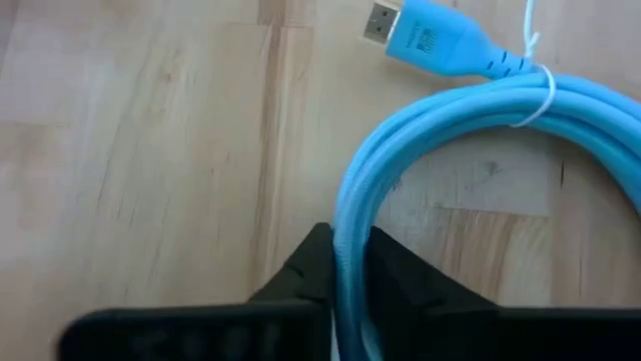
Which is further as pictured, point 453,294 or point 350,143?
point 350,143

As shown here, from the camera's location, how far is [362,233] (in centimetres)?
9.3

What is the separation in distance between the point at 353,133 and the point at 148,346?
3.52 inches

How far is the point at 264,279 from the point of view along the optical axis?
107 mm

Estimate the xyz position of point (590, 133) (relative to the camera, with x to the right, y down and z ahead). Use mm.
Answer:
(83, -15, 100)

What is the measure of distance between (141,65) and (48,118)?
39 millimetres

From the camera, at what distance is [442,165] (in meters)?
0.110

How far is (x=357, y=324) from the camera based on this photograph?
8.7 centimetres

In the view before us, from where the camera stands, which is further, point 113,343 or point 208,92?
point 208,92

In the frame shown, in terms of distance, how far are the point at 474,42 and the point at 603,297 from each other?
0.299 feet

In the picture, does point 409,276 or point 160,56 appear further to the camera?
point 160,56

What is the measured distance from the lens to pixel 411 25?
100 millimetres

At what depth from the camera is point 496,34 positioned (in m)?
0.116

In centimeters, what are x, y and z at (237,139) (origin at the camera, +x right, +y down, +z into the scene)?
(-3.0, -1.5, 11.4)

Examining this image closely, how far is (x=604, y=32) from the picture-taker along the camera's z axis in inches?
4.54

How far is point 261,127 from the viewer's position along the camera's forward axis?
0.114 meters

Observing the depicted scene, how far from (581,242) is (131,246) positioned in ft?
0.492
